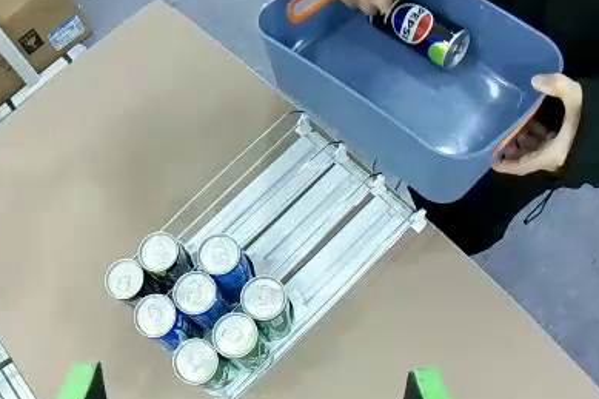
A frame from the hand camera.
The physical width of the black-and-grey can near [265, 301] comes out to 46mm.
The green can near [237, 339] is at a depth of 601mm.
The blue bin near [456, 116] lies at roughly 558mm from the camera.
